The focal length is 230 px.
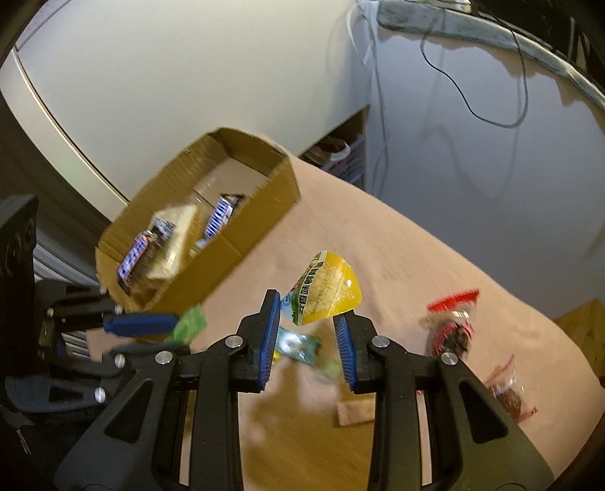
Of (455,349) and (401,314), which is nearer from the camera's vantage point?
(455,349)

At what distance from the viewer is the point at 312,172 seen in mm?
286

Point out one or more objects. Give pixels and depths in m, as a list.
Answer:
- yellow jelly cup (327, 291): 0.096 m
- green packet (191, 325): 0.127 m
- brown sachet (356, 412): 0.148 m
- box (227, 260): 0.223 m
- teal mint packet (299, 346): 0.185 m

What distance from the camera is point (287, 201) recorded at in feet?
0.82

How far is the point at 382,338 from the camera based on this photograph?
7.6 cm

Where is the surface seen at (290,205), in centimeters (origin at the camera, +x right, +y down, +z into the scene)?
(-1.5, -3.9, 26.0)

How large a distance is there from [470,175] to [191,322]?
659 mm

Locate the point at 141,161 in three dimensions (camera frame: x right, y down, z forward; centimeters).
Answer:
(-23.8, -11.4, 26.2)

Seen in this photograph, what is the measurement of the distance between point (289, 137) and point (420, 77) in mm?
346

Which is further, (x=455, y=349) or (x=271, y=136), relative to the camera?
(x=271, y=136)

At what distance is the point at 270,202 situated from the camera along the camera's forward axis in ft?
0.74

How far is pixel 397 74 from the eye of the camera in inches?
16.80

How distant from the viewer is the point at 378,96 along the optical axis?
0.53 meters

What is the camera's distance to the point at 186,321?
12.6 centimetres

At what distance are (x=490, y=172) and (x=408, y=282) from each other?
0.48 metres

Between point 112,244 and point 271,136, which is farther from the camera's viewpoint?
point 271,136

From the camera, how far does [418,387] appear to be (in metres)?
0.06

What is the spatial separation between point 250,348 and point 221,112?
0.36 meters
